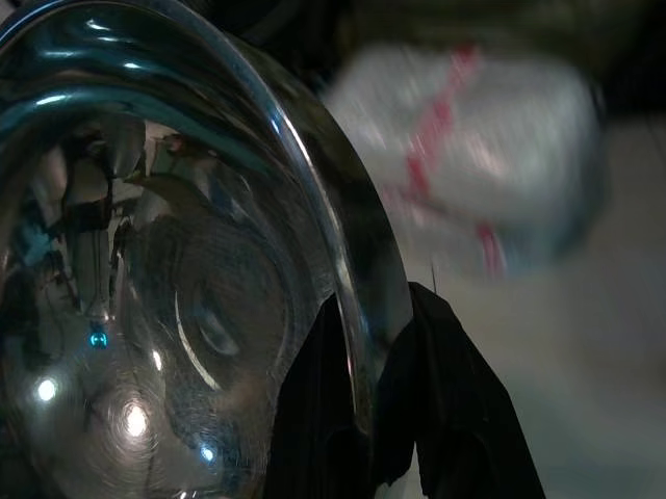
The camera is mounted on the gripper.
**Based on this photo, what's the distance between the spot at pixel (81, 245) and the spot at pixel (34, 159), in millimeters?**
Around 33 mm, point to point.

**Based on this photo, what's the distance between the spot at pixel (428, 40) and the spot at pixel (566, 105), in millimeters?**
Around 258 mm, point to point.

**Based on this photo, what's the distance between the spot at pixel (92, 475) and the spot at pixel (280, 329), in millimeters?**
Around 92 mm, point to point.

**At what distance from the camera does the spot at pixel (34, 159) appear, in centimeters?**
Its depth is about 14.6 cm.

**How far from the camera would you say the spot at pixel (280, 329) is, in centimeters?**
It's roughly 12.1 cm from the lens.

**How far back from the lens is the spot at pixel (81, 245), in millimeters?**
About 155 mm.

